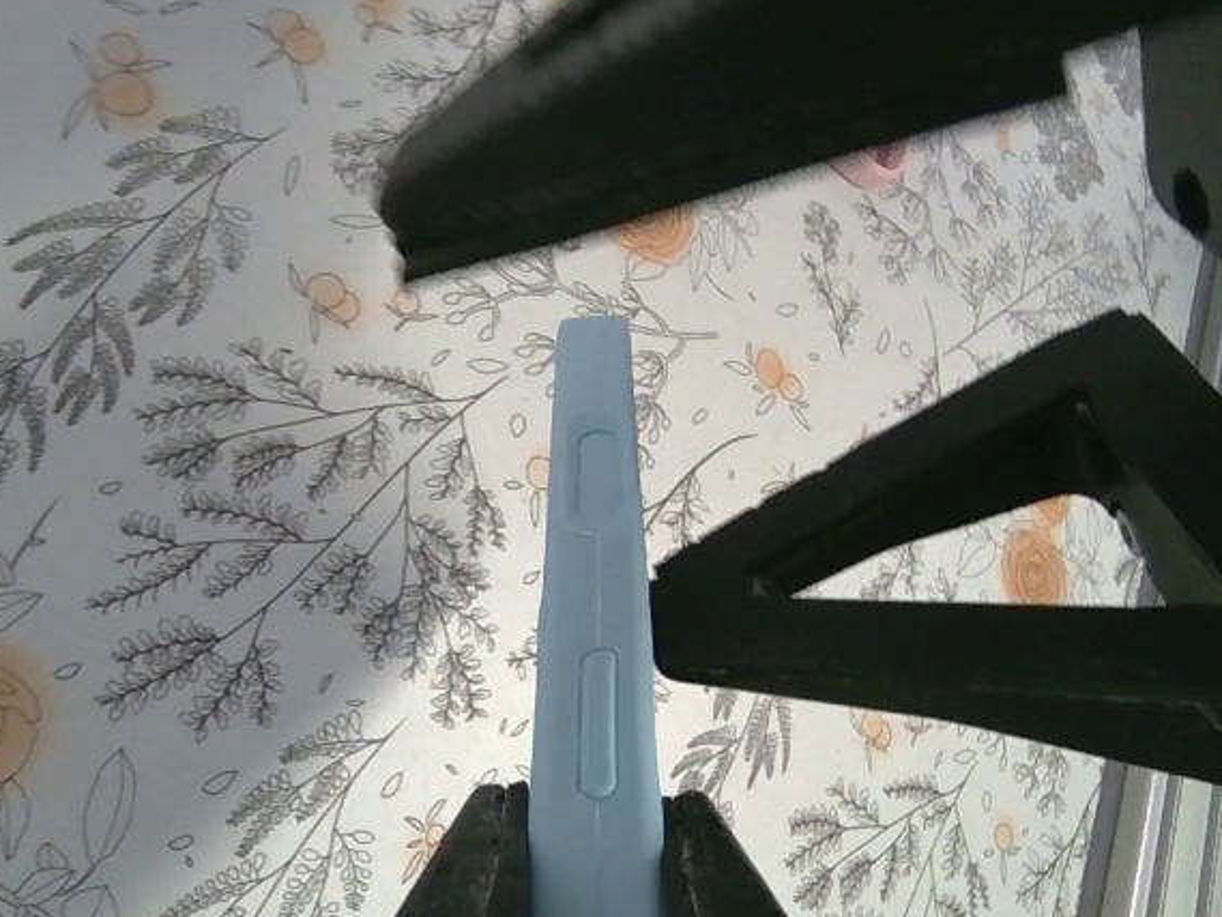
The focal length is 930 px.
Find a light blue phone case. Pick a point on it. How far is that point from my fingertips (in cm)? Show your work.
Where the fingertips would meet: pixel (590, 842), depth ≈ 9.5 cm
Light blue phone case: pixel (598, 810), depth ≈ 8.2 cm
Forward = object depth - fingertip depth = 8.2 - 9.5 = -1.3 cm
Right of the fingertips ≈ 0.0 cm
Down from the fingertips ≈ -0.8 cm
Straight-line distance = sqrt(forward^2 + right^2 + down^2) = sqrt((-1.3)^2 + 0.0^2 + (-0.8)^2) = 1.5 cm
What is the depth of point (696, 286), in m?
0.286
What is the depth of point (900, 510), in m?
0.122
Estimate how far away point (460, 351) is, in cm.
23.9
